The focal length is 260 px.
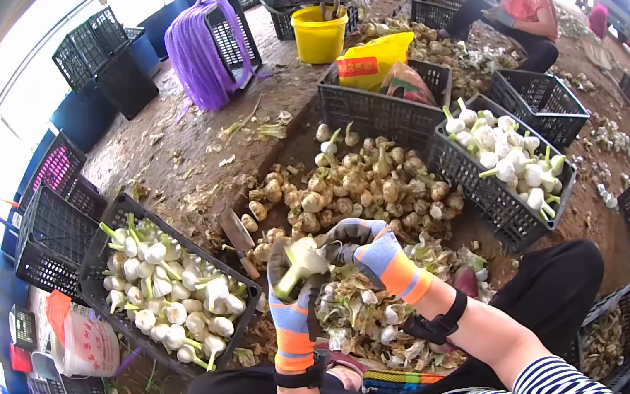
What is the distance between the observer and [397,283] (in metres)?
0.28

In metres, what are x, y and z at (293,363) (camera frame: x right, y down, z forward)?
(-0.034, 0.218, 0.286)

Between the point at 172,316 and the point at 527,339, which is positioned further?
the point at 172,316

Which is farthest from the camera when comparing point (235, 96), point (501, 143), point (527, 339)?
point (235, 96)

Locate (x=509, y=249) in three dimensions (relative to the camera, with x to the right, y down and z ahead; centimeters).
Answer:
(60.9, 15.9, 62.1)

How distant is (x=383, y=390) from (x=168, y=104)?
5.342 ft

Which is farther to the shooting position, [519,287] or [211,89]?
[211,89]

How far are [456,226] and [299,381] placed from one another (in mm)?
673

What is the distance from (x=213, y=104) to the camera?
1047 millimetres

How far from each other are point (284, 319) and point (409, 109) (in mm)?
717

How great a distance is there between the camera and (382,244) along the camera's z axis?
11.65 inches

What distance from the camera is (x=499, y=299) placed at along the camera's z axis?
14.90 inches

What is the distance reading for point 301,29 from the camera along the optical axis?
928 mm

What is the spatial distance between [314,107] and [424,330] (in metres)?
0.96

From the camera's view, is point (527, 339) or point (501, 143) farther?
point (501, 143)

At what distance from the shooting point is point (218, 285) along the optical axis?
512 mm

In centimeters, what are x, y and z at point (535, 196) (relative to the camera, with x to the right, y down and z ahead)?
(55.6, -1.4, 46.9)

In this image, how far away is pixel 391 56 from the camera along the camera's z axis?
75.8 cm

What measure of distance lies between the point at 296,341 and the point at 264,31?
1.83 m

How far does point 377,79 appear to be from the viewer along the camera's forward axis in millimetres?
812

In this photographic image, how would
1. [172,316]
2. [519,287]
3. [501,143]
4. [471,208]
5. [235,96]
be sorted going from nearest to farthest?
[519,287]
[172,316]
[501,143]
[471,208]
[235,96]

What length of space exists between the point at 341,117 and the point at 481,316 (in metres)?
0.80

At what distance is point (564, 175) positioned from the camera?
1.663 ft
